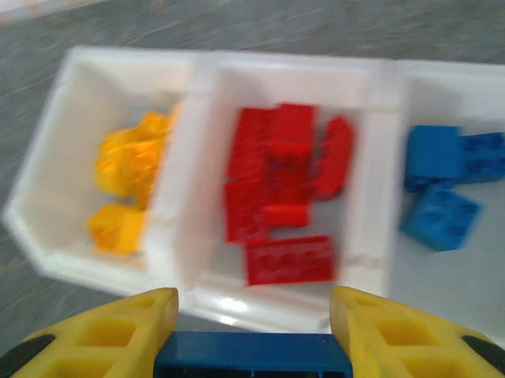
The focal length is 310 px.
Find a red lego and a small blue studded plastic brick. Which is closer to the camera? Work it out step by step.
Red lego: at (304, 259), depth ≈ 22.0 cm
Small blue studded plastic brick: at (440, 220), depth ≈ 19.2 cm
Compare the depths: 19.2 < 22.0
Answer: small blue studded plastic brick
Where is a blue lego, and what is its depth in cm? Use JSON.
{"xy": [434, 159], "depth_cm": 21.0}
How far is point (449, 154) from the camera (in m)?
0.21
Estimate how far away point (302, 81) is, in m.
0.21
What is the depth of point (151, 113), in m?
0.29
